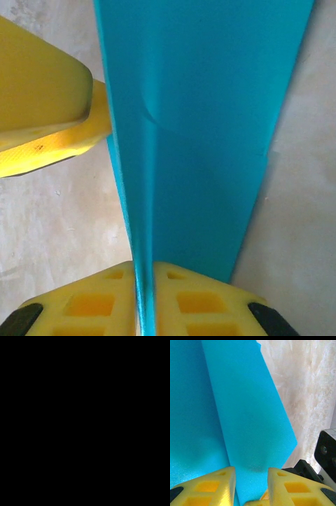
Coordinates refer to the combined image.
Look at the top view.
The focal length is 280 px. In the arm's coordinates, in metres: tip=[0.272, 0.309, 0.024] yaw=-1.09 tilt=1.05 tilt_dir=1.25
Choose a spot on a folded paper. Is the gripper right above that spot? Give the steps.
Folded paper: pixel (202, 105)
Spot straight below the gripper: (176, 271)
Offset right in the picture ~ 0.025 m
Offset up in the picture ~ 0.054 m
Picture right, in the arm's axes = (cos(yaw), sin(yaw)) = (cos(-1.09), sin(-1.09)) = (0.462, -0.887)
Picture up, in the arm's axes = (-sin(yaw), cos(yaw)) = (0.887, 0.462)
Move = offset right * picture right + offset up * picture up = 0.025 * (0.462, -0.887) + 0.054 * (0.887, 0.462) = (0.059, 0.003) m
Goal = tip + move = (0.272, 0.309) + (0.059, 0.003) = (0.331, 0.312) m
Length of the move = sqrt(0.059**2 + 0.003**2) = 0.059 m
Lined up (within 0.02 m)? 0.059 >= 0.02, so no
